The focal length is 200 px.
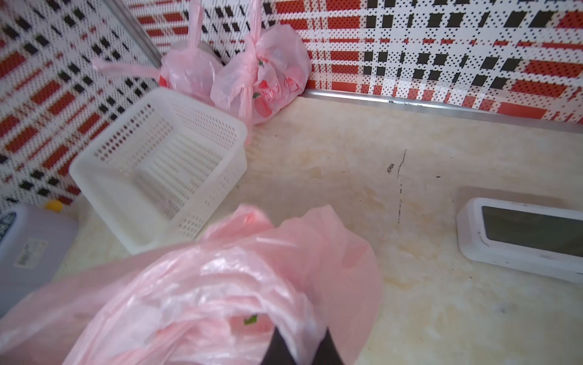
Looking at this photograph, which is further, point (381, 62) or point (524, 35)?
point (381, 62)

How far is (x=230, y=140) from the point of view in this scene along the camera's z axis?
44.0 centimetres

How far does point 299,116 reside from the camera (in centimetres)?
52.6

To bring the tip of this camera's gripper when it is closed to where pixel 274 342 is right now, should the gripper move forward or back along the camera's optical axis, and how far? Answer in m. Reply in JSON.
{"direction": "back", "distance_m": 0.033}

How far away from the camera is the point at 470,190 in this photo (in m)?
0.355

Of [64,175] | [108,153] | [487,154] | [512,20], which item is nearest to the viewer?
[512,20]

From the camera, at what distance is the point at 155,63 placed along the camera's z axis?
0.701 meters

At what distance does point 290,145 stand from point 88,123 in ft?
2.011

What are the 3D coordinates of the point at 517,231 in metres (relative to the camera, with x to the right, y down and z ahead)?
(0.299, 0.063, 0.269)

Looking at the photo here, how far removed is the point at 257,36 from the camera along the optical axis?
44.6cm

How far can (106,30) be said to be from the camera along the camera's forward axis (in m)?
0.585

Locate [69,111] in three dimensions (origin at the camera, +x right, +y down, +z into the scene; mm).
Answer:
(-612, -177, 562)

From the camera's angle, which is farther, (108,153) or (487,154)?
(108,153)

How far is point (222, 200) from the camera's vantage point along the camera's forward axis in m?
0.440

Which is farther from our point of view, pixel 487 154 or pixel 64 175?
pixel 64 175

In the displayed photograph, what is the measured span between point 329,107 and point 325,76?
74mm

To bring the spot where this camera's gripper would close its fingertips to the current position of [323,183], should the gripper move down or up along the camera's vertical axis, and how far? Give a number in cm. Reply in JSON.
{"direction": "up", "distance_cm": 4.5}

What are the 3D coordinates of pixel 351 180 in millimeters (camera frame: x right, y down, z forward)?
(119, -1, 407)

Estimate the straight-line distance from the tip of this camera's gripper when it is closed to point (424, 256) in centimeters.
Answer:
30.9

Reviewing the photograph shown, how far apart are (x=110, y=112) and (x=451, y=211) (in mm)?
924

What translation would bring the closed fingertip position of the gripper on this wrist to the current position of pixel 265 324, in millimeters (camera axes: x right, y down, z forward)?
(-15, 24, 18)

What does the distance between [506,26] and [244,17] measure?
503mm

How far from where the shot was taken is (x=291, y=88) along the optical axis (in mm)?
532

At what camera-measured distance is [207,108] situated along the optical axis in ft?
1.417

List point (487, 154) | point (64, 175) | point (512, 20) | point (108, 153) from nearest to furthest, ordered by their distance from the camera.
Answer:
point (512, 20), point (487, 154), point (108, 153), point (64, 175)

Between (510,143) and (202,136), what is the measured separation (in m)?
0.656

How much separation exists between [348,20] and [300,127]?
22.3 cm
